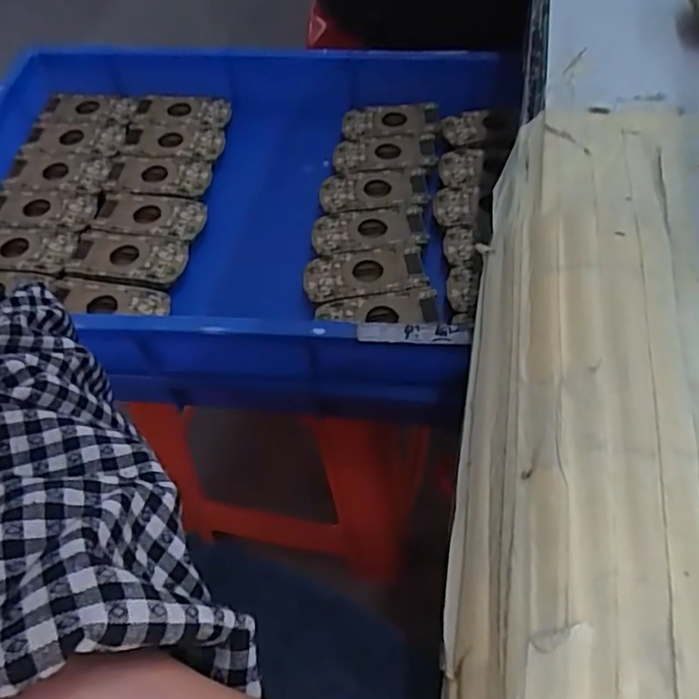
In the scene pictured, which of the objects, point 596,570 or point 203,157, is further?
point 203,157

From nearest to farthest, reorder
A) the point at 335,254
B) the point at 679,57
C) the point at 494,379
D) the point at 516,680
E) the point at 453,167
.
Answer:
the point at 516,680, the point at 494,379, the point at 679,57, the point at 335,254, the point at 453,167

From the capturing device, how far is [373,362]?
17.77 inches

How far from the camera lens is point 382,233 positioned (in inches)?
21.53

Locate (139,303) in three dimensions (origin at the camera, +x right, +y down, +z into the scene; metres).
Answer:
(-0.170, -0.038, 0.515)

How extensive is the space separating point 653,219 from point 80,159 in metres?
0.548

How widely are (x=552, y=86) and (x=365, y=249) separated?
0.805ft

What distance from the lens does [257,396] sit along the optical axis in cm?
51.7

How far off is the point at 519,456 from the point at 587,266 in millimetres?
80

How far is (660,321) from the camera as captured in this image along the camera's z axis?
216 millimetres

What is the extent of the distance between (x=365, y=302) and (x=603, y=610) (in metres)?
0.356

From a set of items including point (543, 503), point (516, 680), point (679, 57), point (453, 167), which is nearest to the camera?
point (516, 680)

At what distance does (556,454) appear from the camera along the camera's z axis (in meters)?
0.190

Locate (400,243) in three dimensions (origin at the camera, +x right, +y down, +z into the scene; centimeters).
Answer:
(4.3, -8.9, 53.4)

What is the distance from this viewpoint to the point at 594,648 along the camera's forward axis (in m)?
0.158

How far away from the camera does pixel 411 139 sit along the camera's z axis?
61.4 centimetres

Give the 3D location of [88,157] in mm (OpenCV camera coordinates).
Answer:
(-255, -188, 622)

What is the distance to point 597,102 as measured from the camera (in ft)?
0.976

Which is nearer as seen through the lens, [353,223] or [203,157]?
[353,223]

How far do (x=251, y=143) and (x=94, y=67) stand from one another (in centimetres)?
17.2

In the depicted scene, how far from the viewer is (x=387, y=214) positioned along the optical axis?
56.0 centimetres

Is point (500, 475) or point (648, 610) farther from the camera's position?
point (500, 475)

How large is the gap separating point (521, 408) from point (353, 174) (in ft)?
1.406
